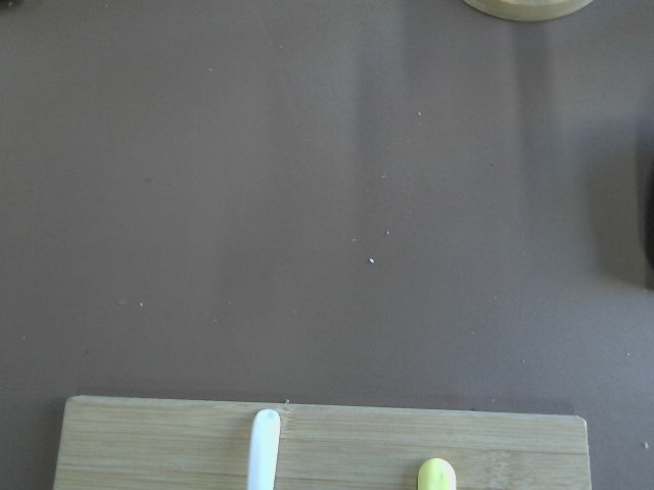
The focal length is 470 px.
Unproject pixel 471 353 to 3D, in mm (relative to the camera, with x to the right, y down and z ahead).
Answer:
(96, 74, 316)

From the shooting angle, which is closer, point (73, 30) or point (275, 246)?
point (275, 246)

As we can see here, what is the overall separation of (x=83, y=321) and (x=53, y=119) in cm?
16.7

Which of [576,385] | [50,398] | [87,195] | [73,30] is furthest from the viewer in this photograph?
[73,30]

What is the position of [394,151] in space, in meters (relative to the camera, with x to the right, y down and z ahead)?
(0.050, -0.069, 0.354)

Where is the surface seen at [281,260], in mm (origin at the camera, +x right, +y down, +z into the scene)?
(-34, 12, 340)

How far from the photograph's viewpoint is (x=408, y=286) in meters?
0.330

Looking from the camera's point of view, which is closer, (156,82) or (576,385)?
(576,385)

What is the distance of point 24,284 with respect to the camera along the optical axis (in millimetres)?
348

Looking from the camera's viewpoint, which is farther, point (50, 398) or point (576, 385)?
point (50, 398)

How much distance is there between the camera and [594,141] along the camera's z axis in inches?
13.59

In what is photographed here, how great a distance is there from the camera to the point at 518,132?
35.1 cm

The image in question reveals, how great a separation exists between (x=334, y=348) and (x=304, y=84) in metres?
0.205

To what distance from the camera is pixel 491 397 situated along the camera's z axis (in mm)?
308

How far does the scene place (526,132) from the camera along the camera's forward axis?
350mm

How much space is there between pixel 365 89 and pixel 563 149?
154 mm

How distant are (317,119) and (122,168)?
0.155m

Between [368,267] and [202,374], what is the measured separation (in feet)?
0.446

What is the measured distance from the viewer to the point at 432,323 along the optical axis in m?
0.323

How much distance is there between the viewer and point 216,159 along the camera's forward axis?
36.2 cm

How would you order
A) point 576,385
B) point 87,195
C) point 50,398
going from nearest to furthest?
point 576,385, point 50,398, point 87,195

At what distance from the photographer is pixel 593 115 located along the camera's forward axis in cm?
35.0

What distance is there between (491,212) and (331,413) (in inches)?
6.98
